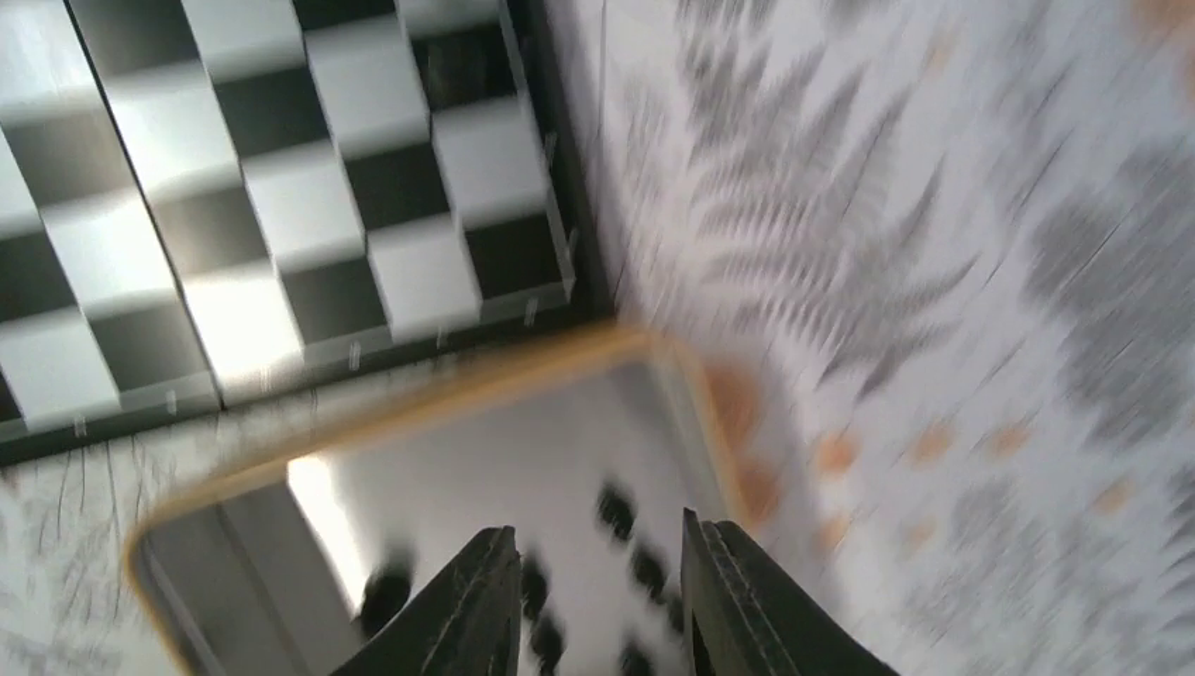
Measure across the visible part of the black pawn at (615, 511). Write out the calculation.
Physical size ~ 2.1 cm
Opposite edges: (601, 492), (631, 531)
Size in pixels = sqrt((631 - 601)**2 + (531 - 492)**2) = 49 px
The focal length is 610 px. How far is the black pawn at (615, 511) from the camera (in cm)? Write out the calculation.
Distance = focal length * physical size / size in pixels = 610 * 2.1 / 49 = 26.1 cm
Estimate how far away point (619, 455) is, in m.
0.241
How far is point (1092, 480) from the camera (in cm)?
26.8
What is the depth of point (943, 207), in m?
0.237
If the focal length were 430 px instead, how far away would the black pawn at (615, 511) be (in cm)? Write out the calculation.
Distance = focal length * physical size / size in pixels = 430 * 2.1 / 49 = 18.4 cm
